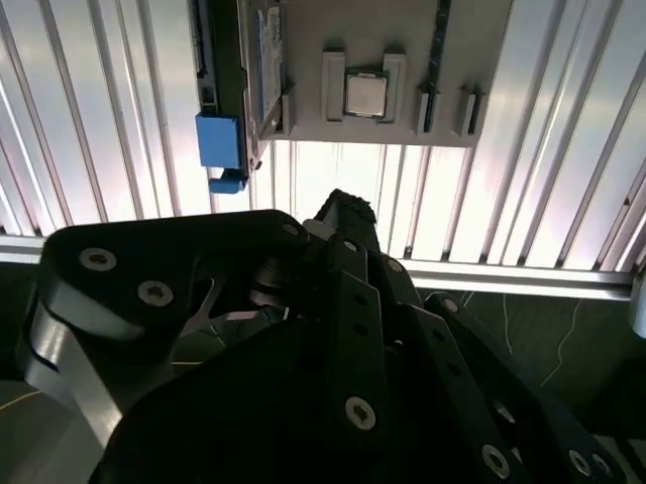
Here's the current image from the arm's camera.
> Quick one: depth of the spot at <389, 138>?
350mm
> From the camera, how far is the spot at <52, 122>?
367mm
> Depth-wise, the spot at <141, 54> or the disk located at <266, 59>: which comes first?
The disk located at <266, 59>
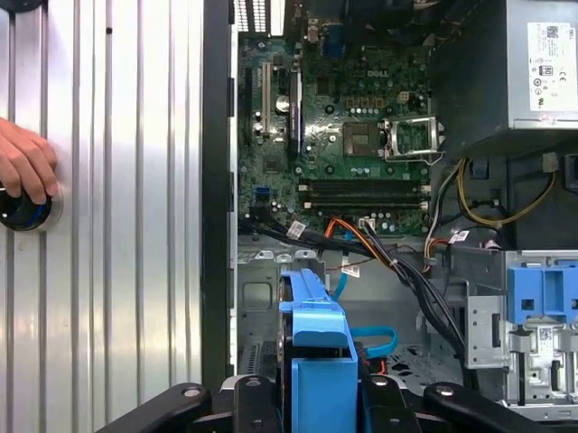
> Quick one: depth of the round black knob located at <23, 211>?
405mm
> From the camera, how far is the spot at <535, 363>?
298mm
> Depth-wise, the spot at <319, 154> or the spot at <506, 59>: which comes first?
The spot at <506, 59>
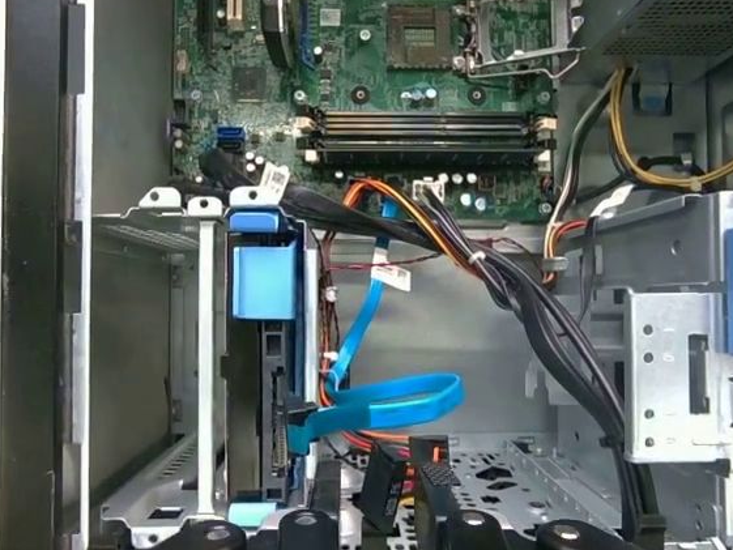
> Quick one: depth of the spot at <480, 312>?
350mm
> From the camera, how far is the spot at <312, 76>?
335mm
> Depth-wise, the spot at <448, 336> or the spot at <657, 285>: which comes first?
The spot at <657, 285>
